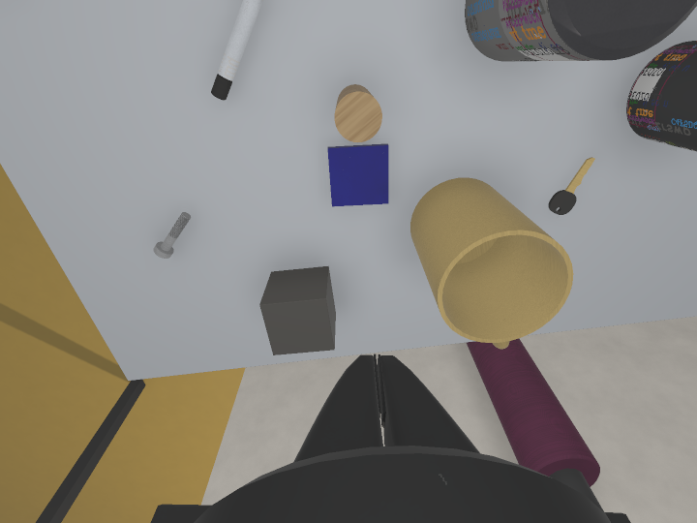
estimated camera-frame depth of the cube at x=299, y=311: 29.7 centimetres
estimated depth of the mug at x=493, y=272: 30.4 centimetres
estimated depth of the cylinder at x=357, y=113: 20.6 centimetres
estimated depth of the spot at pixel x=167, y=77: 26.4 centimetres
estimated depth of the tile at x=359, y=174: 29.3 centimetres
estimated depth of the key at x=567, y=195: 30.6 centimetres
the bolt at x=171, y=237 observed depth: 31.2 centimetres
